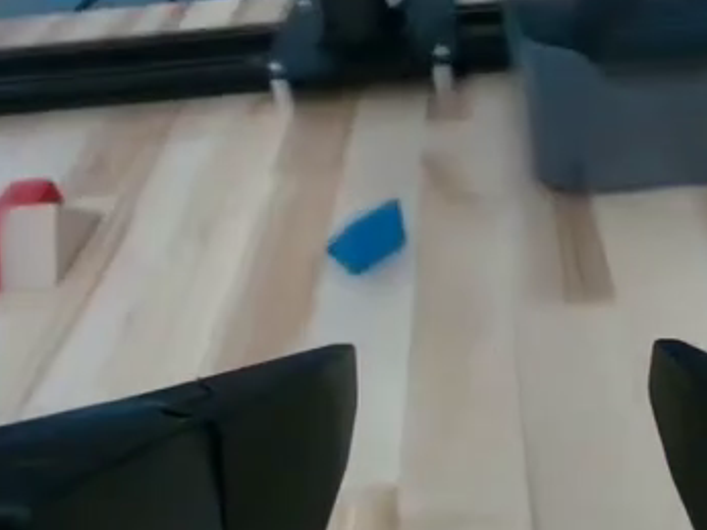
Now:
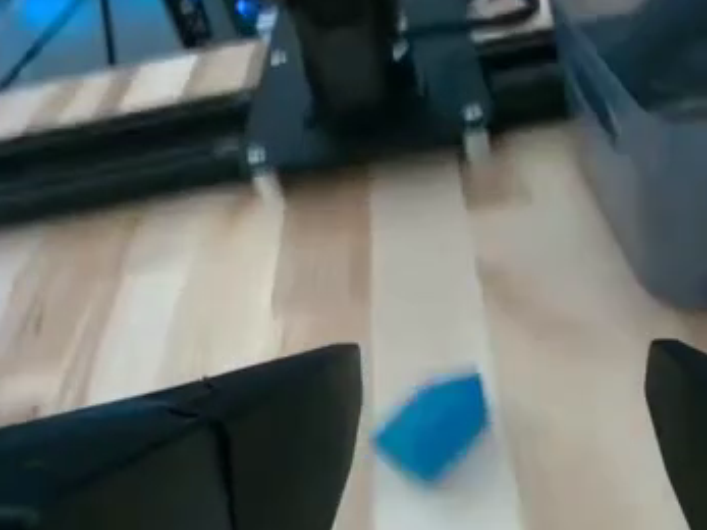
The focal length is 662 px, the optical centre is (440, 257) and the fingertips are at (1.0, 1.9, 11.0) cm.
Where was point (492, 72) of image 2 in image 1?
[462, 24]
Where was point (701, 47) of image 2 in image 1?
[617, 26]
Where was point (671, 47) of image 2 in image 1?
[597, 24]
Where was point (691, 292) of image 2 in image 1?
[564, 180]
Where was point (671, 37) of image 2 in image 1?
[593, 13]
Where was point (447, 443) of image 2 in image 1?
[376, 252]
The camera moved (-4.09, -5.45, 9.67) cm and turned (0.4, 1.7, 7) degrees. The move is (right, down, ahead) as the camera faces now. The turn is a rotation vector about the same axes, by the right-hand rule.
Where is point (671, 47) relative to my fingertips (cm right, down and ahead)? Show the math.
Same point in image 1: (597, 24)
Lens distortion: small
Without the rotation = (597, 24) rotated by (-0.4, -1.7, -7) degrees = (547, 14)
Shift in x = 547 - 671 = -124 px
Pixels from centre = 547 - 440 = 107 px
Depth = (focal length * move right - pixels from centre * move ahead) / shift = (662 * (-4.09) - 107 * 9.67) / (-124) = (-2707.58 - 1034.69) / (-124) = -3742.27 / (-124) = 30.2 cm
Right of the camera = (x - centre x) * depth / focal length = (671 - 440) * 30.2 / 662 = 10.5 cm
Down from the camera = (y - centre y) * depth / focal length = (47 - 257) * 30.2 / 662 = -9.6 cm
Offset = (right, down, depth) - fingertips = (10.5, -9.6, 30.2) - (1.0, 1.9, 11.0) = (9.5, -11.5, 19.2) cm
Between the fingers? no
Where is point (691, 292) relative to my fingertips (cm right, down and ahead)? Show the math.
Same point in image 1: (564, 180)
Lens distortion: small
Without the rotation = (564, 180) rotated by (-0.4, -1.7, -7) degrees = (534, 172)
Shift in x = 534 - 691 = -157 px
Pixels from centre = 534 - 440 = 94 px
Depth = (focal length * move right - pixels from centre * move ahead) / shift = (662 * (-4.09) - 94 * 9.67) / (-157) = (-2707.58 - 908.98) / (-157) = -3616.56 / (-157) = 23.0 cm
Right of the camera = (x - centre x) * depth / focal length = (691 - 440) * 23.0 / 662 = 8.7 cm
Down from the camera = (y - centre y) * depth / focal length = (292 - 257) * 23.0 / 662 = 1.2 cm
Offset = (right, down, depth) - fingertips = (8.7, 1.2, 23.0) - (1.0, 1.9, 11.0) = (7.7, -0.7, 12.0) cm
Between the fingers? no
